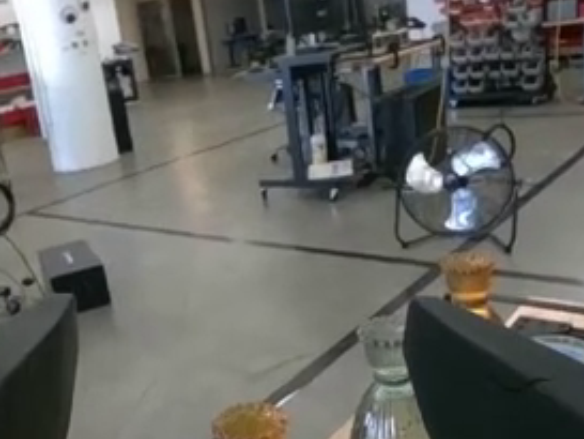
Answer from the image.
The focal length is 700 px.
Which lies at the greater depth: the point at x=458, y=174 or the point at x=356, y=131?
the point at x=356, y=131
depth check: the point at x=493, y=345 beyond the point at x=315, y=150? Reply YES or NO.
NO
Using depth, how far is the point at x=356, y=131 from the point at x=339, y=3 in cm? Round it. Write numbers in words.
one hundred eleven centimetres
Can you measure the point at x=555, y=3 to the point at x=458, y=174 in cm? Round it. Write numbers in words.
two hundred three centimetres
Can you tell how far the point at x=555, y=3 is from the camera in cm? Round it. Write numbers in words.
four hundred ninety-two centimetres
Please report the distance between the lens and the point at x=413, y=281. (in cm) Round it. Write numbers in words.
two hundred ninety-one centimetres
